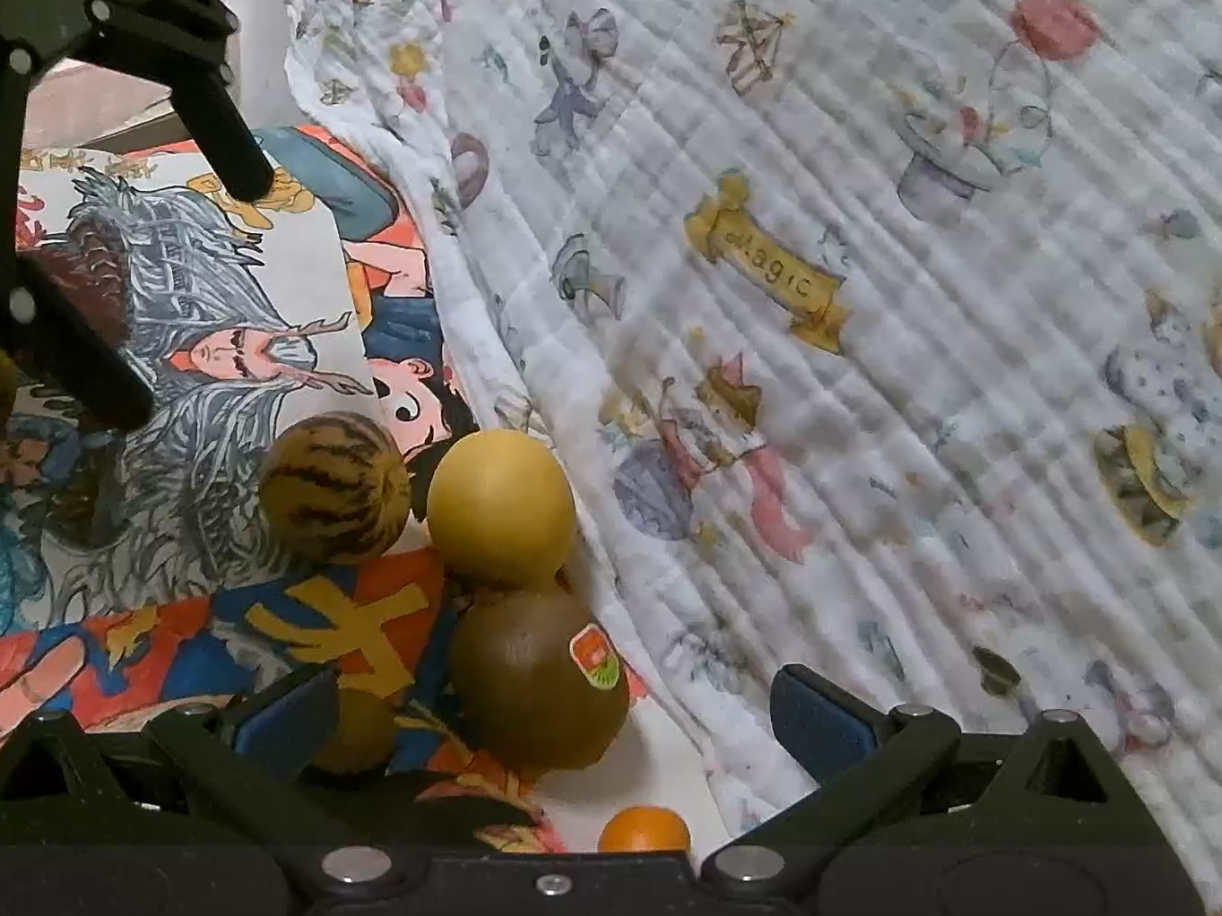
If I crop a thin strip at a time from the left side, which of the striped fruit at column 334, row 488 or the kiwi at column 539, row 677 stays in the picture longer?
The kiwi.
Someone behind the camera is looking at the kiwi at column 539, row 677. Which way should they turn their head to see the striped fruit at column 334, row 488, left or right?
Left.
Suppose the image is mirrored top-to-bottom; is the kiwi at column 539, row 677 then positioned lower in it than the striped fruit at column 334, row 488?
No.
